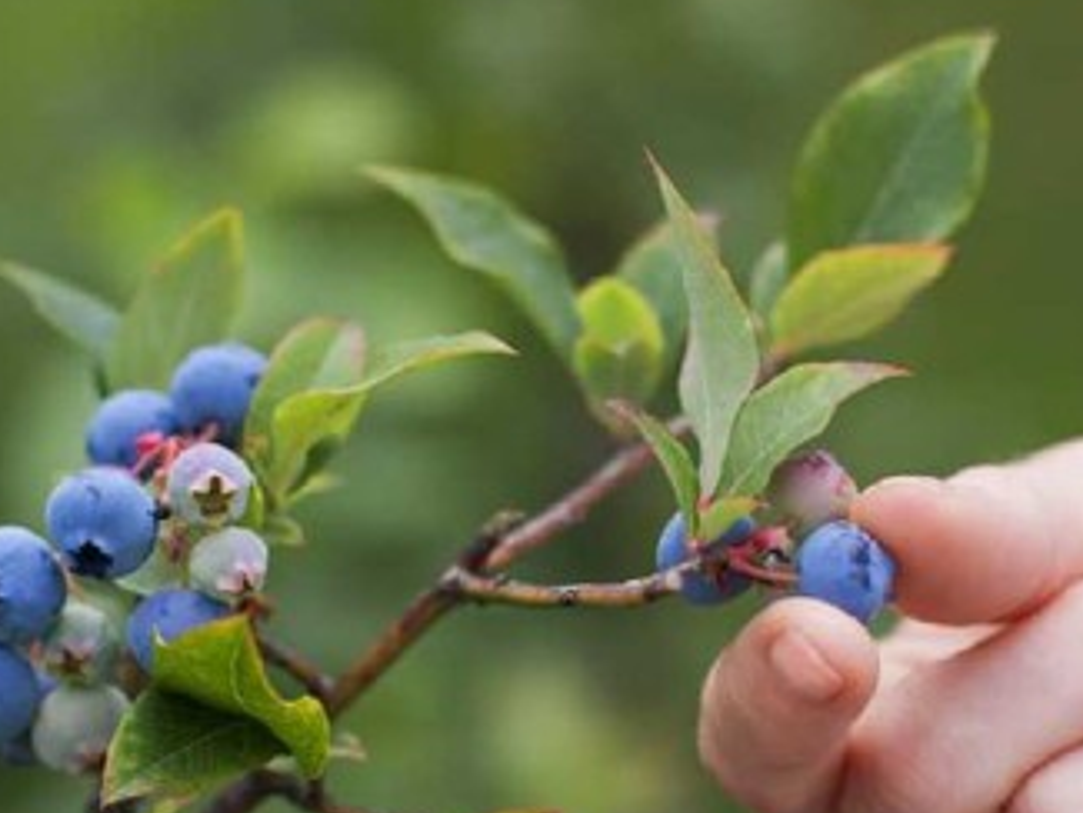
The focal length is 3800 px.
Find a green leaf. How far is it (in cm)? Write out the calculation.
Position in the image: (711, 338)
Edge pixels: (661, 171), (714, 491)
Apparent size = sqrt((714 - 661)^2 + (491 - 171)^2) = 324 px
Actual size ≈ 4.0 cm
Distance from the camera = focal length * actual size / apparent size = 3800 * 4.0 / 324 = 46.9 cm
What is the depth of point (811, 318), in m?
0.54
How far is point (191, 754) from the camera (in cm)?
46.9
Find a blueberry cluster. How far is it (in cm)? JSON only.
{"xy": [101, 574], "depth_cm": 48.0}
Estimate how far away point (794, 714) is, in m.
0.51
